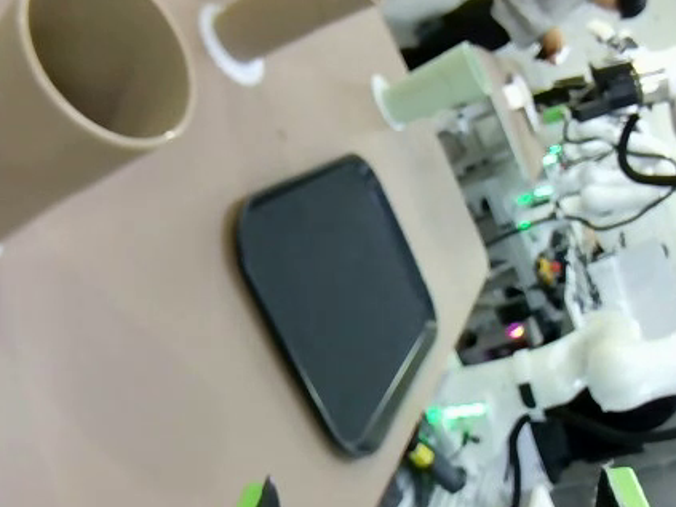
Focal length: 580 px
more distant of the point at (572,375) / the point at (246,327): the point at (572,375)
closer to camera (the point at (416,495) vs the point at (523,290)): the point at (416,495)
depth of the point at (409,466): 904 mm
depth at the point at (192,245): 438 mm
